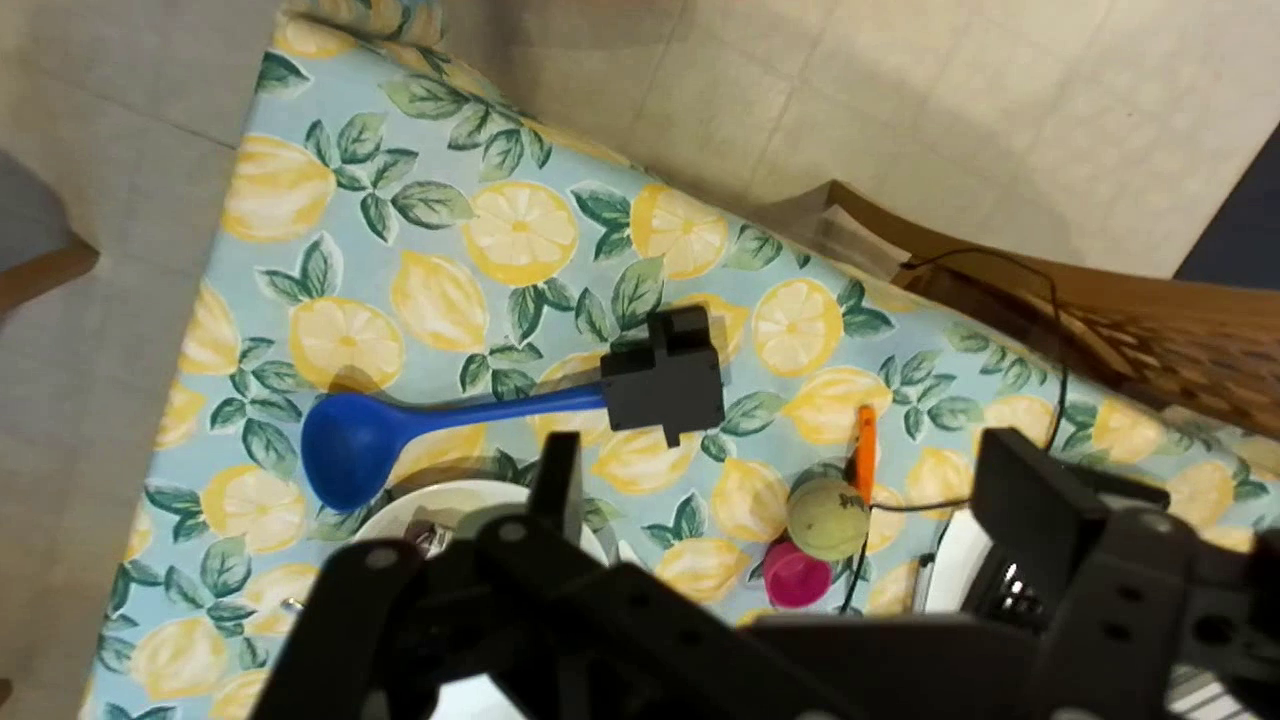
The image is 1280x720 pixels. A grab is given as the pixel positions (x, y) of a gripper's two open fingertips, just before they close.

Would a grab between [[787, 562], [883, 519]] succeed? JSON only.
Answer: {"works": false, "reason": "slips"}

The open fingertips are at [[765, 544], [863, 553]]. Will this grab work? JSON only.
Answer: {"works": false, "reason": "slips"}

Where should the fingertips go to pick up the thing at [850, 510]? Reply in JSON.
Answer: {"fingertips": [[780, 542], [869, 485]]}

